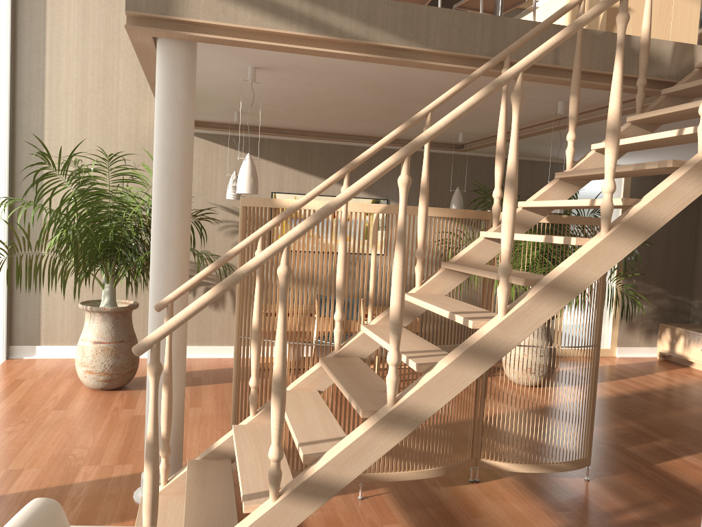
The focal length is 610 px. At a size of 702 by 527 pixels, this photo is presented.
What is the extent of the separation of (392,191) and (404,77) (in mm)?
2982

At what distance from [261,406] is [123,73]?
423 centimetres

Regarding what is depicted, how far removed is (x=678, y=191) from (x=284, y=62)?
2.32m

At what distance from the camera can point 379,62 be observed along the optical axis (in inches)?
129

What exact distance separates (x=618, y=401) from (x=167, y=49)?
4.91 m

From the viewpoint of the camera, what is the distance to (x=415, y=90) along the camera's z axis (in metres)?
4.28

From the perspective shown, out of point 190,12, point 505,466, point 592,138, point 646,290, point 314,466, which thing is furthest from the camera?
point 646,290

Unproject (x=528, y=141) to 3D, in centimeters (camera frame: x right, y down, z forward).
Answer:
(172, -118, 591)

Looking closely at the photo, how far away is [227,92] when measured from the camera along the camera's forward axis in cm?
468

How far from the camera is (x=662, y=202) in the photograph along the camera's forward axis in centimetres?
241

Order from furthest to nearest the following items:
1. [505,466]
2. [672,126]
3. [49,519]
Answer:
1. [672,126]
2. [505,466]
3. [49,519]

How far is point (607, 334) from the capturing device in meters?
7.71

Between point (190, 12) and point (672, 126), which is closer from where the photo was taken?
point (190, 12)

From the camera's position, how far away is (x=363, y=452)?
2.20m

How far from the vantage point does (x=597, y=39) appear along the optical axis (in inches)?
137

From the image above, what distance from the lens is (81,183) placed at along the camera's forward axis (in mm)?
4954

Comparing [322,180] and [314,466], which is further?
[322,180]

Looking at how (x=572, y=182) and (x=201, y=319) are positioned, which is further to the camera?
(x=201, y=319)

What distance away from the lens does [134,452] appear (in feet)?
12.7

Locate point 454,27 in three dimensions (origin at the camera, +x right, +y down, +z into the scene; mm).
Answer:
(554, -1265, 3267)

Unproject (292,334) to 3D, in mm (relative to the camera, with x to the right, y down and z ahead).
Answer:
(-594, 719, 6164)

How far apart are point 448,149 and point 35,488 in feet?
17.1

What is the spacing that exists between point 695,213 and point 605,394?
3.37m
